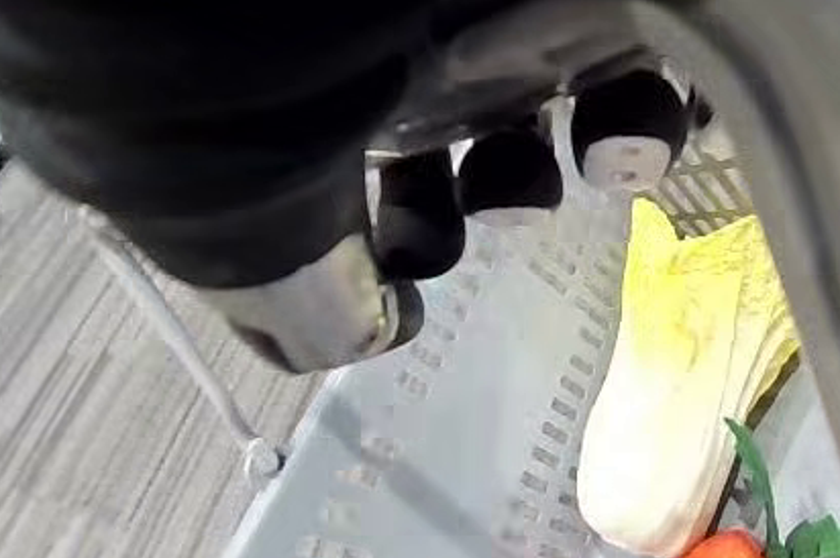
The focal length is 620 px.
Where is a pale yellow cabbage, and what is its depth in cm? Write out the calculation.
Position in the image: (677, 363)
Edges: (610, 366), (759, 398)
Apparent size = sqrt((759 - 610)**2 + (398 - 366)**2) = 152 px
Physical size ~ 7.9 cm
Depth = focal length * physical size / apparent size = 620 * 7.9 / 152 = 32.2 cm
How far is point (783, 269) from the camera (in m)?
0.068
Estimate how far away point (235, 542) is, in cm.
22.8
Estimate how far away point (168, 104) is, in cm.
5.9
